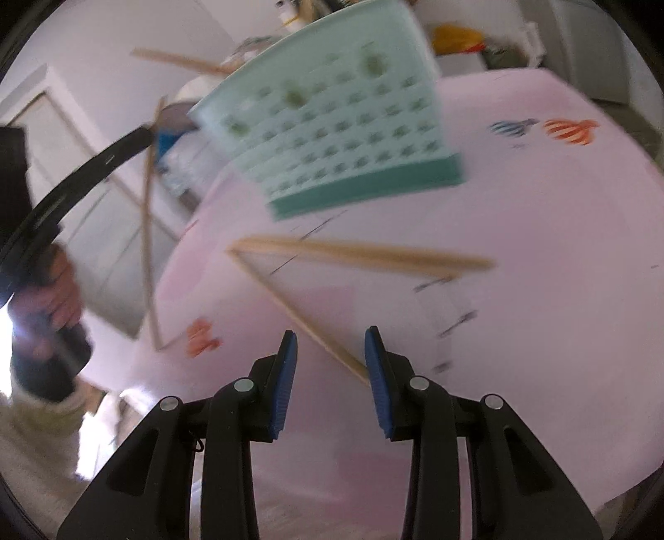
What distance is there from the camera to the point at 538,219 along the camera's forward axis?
4.51 inches

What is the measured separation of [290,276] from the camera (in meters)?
0.19

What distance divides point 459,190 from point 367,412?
156 millimetres

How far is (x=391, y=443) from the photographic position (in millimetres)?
92

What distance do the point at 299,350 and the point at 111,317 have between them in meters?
1.86

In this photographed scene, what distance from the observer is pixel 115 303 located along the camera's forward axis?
1.29 m

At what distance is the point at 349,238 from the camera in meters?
0.19

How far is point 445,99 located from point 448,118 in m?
0.08

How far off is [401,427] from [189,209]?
180.7 centimetres

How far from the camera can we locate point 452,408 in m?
0.07

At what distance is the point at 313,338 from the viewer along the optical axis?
0.15m

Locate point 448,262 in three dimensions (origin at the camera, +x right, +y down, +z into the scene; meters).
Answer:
(0.067, -0.007, 0.132)

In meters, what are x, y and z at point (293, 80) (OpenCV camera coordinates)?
(-0.023, -0.126, 0.130)

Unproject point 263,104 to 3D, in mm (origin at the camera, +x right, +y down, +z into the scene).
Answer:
(-47, -122, 150)

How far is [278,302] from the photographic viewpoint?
18.2 centimetres

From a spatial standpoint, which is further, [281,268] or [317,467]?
[281,268]

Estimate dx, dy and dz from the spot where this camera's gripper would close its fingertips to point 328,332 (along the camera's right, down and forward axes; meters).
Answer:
(-0.001, -0.003, 0.016)

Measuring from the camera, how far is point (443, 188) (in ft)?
0.56

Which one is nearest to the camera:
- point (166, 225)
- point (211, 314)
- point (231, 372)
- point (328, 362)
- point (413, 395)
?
point (413, 395)

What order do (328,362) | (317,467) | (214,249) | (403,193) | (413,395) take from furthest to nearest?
(214,249), (403,193), (328,362), (317,467), (413,395)

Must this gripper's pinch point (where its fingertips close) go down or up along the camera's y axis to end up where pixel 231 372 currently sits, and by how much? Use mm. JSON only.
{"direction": "down", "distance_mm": 32}

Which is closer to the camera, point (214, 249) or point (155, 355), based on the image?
point (155, 355)

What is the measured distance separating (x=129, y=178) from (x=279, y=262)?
69.32 inches

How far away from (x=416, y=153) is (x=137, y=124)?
1.88 metres

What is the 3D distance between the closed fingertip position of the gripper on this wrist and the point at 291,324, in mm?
42

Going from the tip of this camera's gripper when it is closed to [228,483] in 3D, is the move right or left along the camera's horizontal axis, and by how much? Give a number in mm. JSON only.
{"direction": "left", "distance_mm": 25}

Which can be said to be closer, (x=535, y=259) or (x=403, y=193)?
(x=535, y=259)
